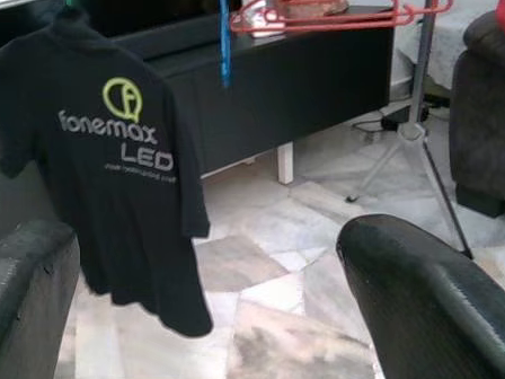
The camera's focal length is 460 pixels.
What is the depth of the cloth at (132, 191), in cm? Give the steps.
Physical span ≈ 49.6 cm
Endpoints: (18, 39), (199, 279)
Apparent span = √((199 - 18)² + (279 - 39)²) = 301 px
Depth = focal length × physical span / apparent span = 460 × 49.6 / 301 = 75.8 cm
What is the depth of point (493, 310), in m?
0.064
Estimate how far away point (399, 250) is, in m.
0.082
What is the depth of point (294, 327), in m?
1.081
